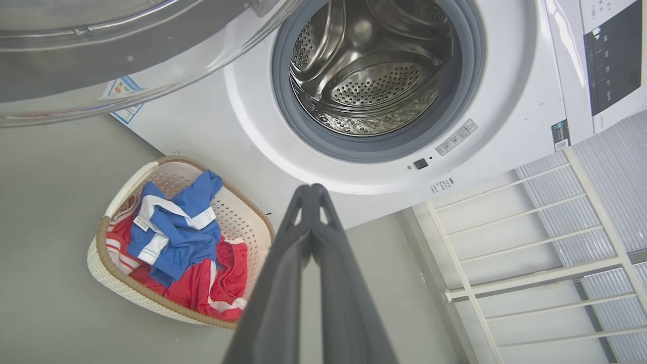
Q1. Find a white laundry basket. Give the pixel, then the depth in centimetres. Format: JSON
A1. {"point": [129, 287], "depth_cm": 33.4}

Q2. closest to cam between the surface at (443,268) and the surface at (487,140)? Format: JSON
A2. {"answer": "surface at (487,140)"}

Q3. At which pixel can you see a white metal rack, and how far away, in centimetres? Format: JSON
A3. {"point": [531, 243], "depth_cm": 154.9}

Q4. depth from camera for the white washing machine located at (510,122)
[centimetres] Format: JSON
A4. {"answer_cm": 41.6}

